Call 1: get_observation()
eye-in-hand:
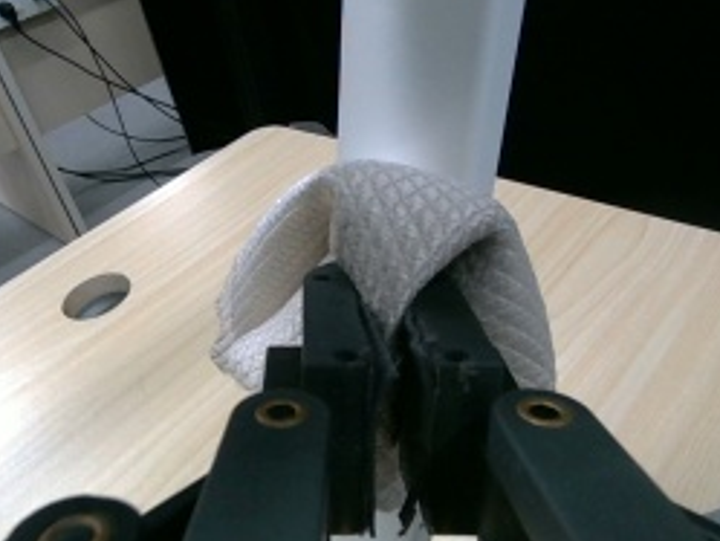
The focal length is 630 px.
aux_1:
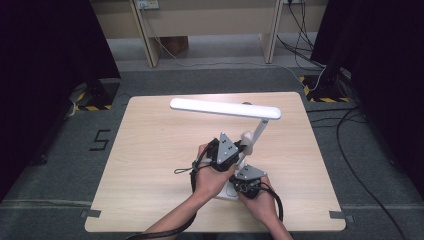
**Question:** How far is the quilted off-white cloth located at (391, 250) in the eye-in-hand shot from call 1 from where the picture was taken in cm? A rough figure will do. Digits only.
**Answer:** 10

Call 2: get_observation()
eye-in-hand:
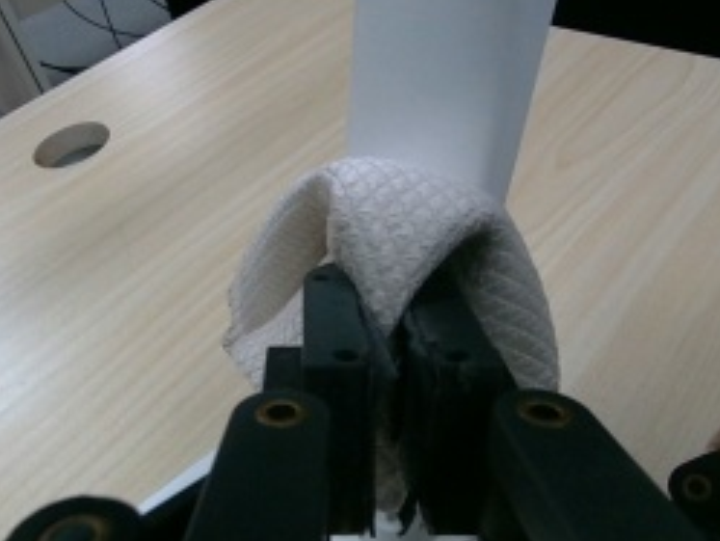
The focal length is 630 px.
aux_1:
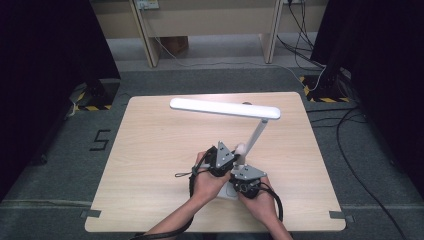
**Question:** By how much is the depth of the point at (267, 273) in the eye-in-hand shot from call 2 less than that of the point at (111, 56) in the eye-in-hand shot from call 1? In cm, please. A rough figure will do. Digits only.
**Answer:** 149

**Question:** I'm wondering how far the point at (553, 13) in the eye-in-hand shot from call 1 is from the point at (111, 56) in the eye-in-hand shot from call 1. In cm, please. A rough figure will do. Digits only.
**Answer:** 114

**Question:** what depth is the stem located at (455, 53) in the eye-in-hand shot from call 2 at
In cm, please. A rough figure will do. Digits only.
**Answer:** 10

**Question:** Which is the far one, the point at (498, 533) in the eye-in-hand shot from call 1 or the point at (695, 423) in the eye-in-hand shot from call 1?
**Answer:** point at (695, 423) in the eye-in-hand shot from call 1

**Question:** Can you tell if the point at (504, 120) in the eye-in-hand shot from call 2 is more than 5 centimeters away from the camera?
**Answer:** yes

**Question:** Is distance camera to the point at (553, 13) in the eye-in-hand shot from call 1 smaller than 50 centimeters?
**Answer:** no

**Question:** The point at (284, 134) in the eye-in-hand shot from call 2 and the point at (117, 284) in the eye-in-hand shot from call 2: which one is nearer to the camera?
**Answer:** point at (117, 284) in the eye-in-hand shot from call 2

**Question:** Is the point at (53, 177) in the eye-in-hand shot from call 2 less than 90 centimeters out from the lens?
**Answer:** yes

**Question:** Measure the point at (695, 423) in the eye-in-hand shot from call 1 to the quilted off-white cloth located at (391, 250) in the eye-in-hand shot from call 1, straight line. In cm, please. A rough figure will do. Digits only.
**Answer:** 25

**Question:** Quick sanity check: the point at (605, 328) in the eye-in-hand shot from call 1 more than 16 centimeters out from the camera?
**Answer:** yes

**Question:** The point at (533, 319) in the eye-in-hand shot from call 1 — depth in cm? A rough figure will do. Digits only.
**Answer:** 11

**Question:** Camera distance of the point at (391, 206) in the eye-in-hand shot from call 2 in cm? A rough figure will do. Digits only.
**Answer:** 10

